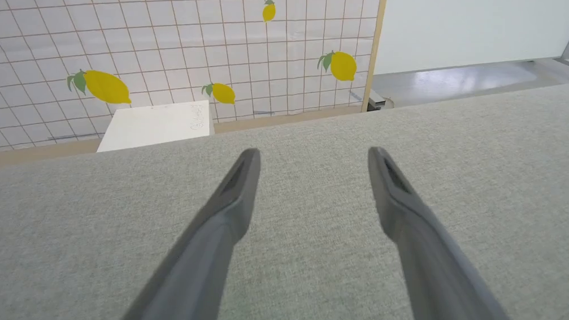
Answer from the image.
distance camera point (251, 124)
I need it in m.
Somewhere near 0.800 m.
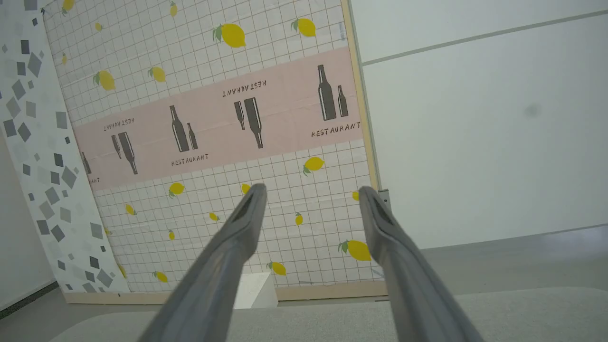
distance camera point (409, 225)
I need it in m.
Somewhere near 0.990 m.
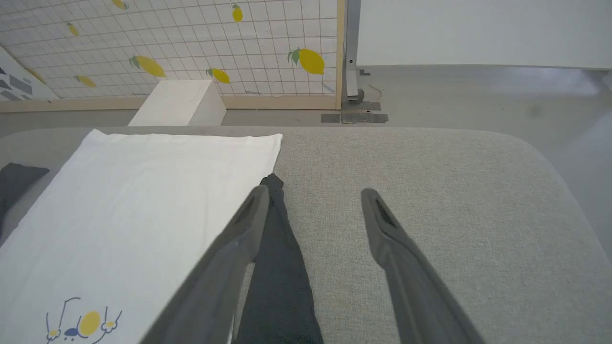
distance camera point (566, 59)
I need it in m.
Somewhere near 0.815 m.
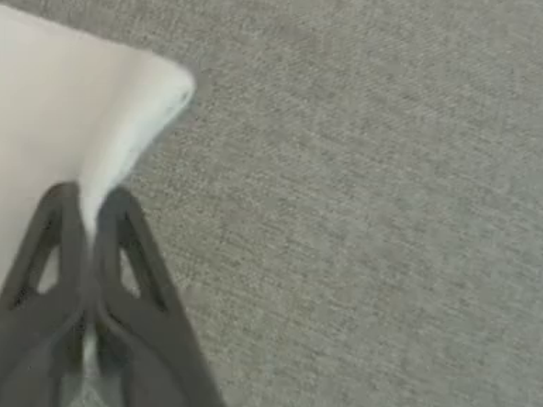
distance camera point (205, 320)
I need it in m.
Somewhere near 0.148 m.
